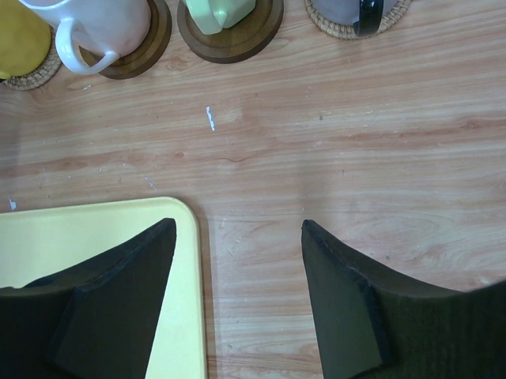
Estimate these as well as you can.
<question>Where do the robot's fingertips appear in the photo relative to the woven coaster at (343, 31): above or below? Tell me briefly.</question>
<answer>In the photo, the robot's fingertips are below the woven coaster at (343, 31).</answer>
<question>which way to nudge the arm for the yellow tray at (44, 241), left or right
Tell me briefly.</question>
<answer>Easy: left.</answer>
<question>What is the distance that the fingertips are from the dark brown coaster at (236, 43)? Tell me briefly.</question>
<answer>8.6 in.</answer>
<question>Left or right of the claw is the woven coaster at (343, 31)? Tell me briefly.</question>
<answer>Easy: right.</answer>
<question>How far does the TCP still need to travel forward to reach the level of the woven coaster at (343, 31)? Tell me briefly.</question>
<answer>Close to 8.3 in.</answer>
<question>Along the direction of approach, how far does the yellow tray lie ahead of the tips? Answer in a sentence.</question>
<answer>The yellow tray is 3.5 in ahead.</answer>
